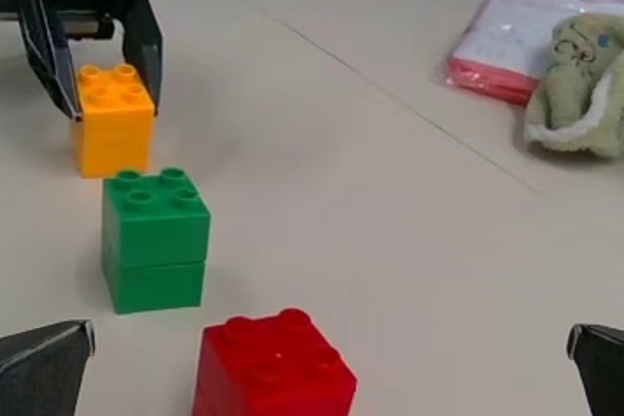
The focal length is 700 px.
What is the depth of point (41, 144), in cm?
33.2
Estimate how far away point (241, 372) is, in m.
0.17
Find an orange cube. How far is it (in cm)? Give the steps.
Location: (118, 111)
Endpoints: (81, 121), (153, 121)
Apparent size = 153 - 81 = 72 px
Real size: about 3.1 cm
Depth = focal length * real size / apparent size = 700 * 3.1 / 72 = 30.1 cm
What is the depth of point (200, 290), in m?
0.25
